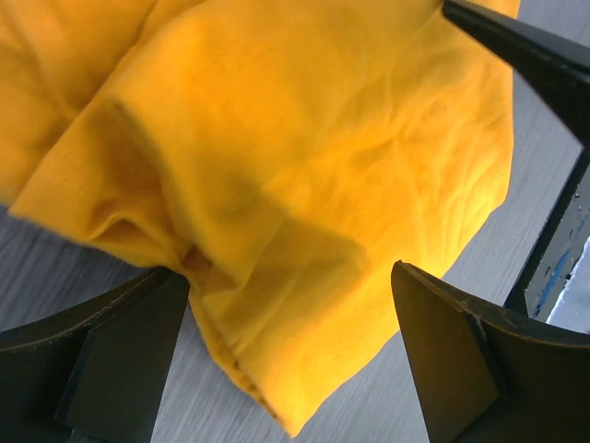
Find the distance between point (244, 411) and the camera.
20.0 centimetres
